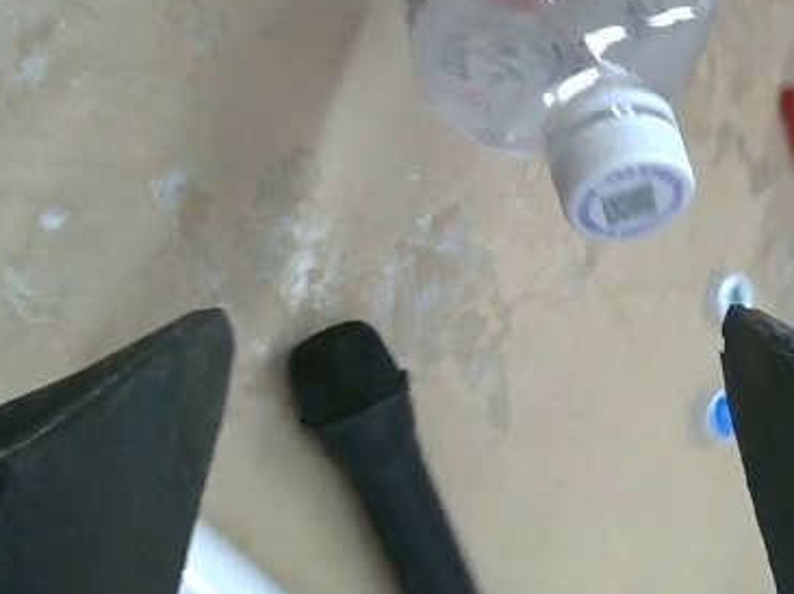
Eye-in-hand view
In the camera image, which way does the gripper travel when it goes straight from the white cap at (617, 148) over to the black microphone: left or right?
=> left
A person stands across from the camera looking straight at it. To that person, is the white cap at (617, 148) on the right or left side of the black microphone?
=> left
Is the sign of range_to(the white cap at (617, 148)) minus range_to(the black microphone) positive or negative?
=> negative
